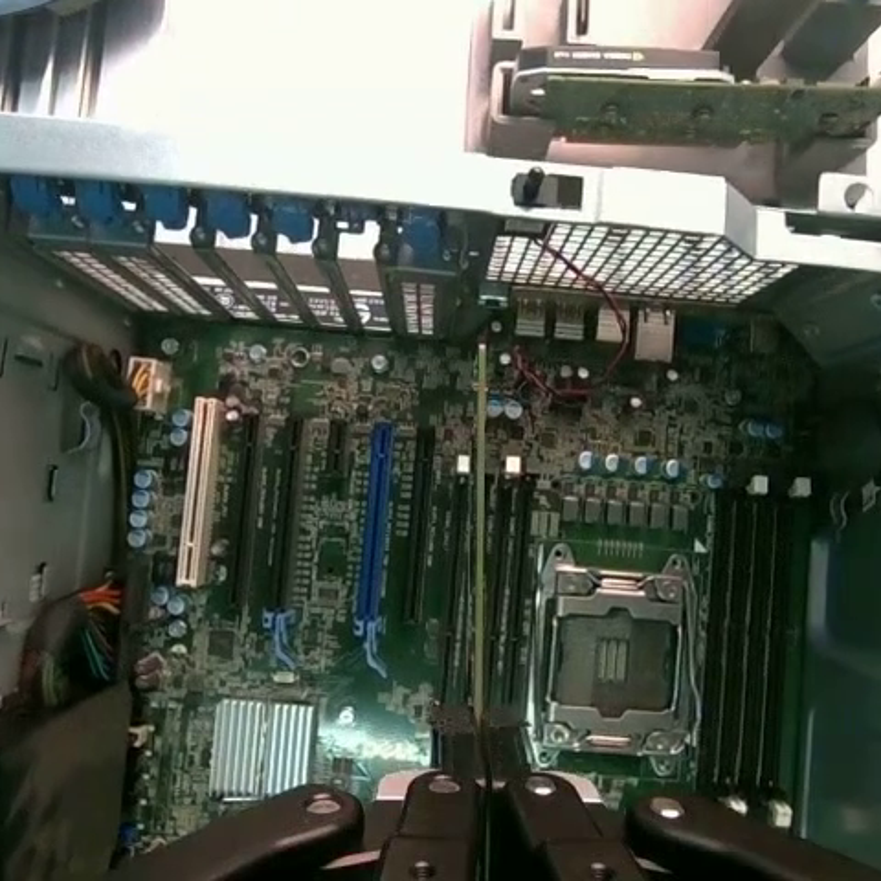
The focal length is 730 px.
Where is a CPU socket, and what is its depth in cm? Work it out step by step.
Pixel: (613, 678)
Edge pixels: (614, 571), (614, 751)
Size in pixels = 751 - 571 = 180 px
Real size ≈ 8.3 cm
Distance = focal length · real size / size in pixels = 730 · 8.3 / 180 = 33.7 cm
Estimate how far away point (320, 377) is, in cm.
34.6
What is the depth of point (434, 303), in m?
0.28
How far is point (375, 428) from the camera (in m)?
0.34
